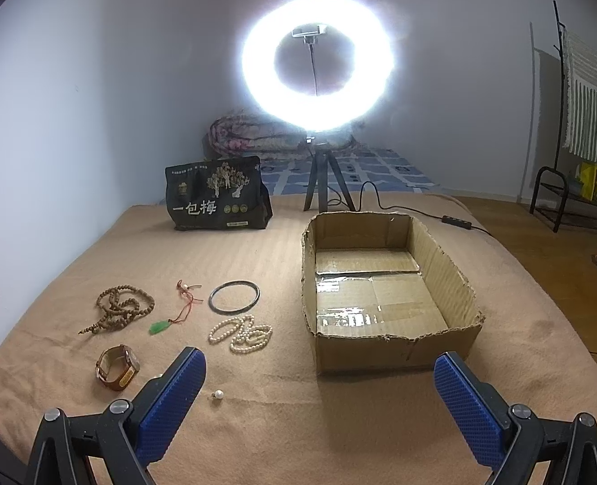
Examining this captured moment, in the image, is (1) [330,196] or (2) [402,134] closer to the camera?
(1) [330,196]

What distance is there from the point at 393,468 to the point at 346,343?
11.4 centimetres

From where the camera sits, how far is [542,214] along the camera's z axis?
140.5cm

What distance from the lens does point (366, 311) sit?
315 millimetres

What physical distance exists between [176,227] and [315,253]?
0.38 meters

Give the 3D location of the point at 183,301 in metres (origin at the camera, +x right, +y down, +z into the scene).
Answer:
(-0.167, 0.081, 0.367)

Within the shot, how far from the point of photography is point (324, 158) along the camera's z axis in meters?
0.53

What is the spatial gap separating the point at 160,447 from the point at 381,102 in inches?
73.82

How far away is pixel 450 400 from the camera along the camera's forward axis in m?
0.08

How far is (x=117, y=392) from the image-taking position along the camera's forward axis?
0.23 m

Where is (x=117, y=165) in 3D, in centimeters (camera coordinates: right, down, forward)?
(-55.4, -24.5, 68.8)

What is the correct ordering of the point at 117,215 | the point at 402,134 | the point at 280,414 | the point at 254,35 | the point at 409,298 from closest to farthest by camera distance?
the point at 280,414 → the point at 409,298 → the point at 254,35 → the point at 117,215 → the point at 402,134

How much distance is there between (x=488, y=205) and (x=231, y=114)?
69.12 inches

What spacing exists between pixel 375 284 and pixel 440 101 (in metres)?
1.73

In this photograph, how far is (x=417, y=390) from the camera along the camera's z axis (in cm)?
21.4

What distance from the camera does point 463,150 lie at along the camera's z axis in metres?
1.62

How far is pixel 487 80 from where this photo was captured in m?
1.34

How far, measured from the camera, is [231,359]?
0.27 meters

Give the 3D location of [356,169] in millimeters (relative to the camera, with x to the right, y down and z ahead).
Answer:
(232, -297, 1076)

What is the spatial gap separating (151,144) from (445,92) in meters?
1.73

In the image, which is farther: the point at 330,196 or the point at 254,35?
the point at 330,196

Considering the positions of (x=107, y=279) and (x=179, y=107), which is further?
(x=179, y=107)

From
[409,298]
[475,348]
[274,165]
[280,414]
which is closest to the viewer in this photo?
[280,414]
